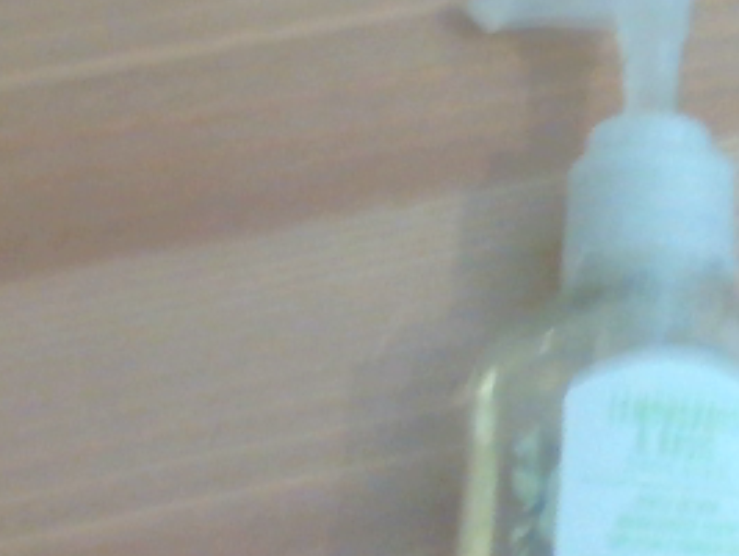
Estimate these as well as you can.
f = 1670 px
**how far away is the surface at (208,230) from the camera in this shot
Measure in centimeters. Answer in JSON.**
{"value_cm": 28.8}

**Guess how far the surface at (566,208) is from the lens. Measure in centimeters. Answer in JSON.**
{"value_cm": 29.5}

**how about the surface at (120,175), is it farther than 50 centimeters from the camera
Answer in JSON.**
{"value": false}

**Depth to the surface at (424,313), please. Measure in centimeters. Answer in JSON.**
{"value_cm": 28.8}

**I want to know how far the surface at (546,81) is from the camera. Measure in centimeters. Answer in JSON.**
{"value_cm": 30.5}

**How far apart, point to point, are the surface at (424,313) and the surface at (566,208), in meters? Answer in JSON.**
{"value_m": 0.032}

